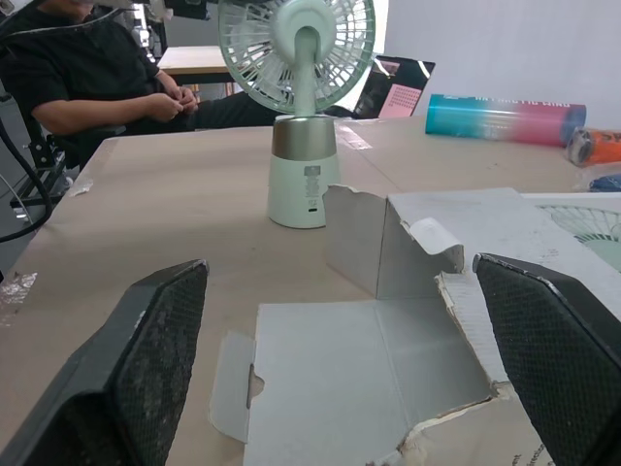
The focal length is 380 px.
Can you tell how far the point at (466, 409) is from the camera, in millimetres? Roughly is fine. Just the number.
104
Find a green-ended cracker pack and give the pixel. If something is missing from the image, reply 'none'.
none
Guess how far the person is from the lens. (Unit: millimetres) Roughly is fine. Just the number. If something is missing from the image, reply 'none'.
1097
